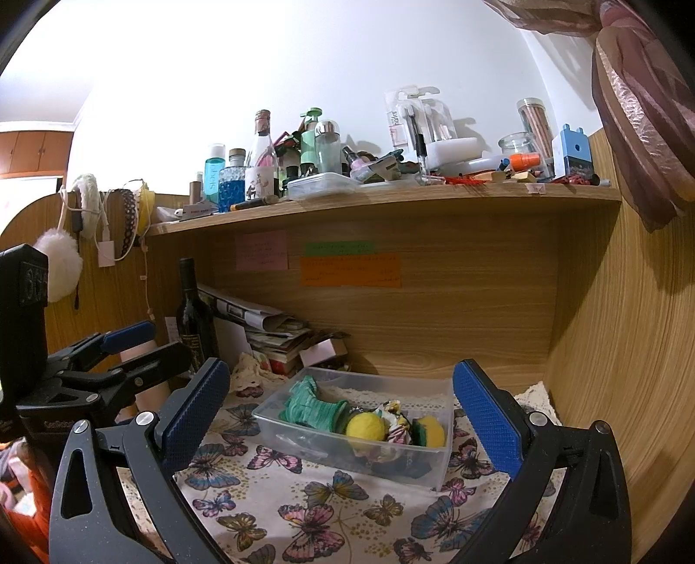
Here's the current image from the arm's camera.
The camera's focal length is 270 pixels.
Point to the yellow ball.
(365, 427)
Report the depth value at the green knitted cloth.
33.6 centimetres
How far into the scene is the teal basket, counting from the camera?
Teal basket not found
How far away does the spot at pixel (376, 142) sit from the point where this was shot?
47.7 centimetres
